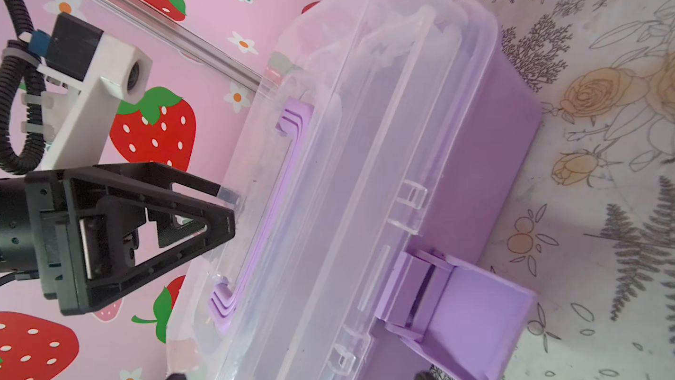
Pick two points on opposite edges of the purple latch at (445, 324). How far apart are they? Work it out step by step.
Physical size ≈ 4.5 cm
Edges: (429, 361), (472, 265)
Size in the image = √((472 - 429)² + (361 - 265)²) = 105 px
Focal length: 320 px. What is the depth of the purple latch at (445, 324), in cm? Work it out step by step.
Depth = focal length × physical size / size in the image = 320 × 4.5 / 105 = 13.7 cm
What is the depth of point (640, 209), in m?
0.140
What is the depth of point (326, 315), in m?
0.147
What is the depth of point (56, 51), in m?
0.177
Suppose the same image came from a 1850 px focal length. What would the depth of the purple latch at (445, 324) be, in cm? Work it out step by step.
Depth = focal length × physical size / size in the image = 1850 × 4.5 / 105 = 79.3 cm
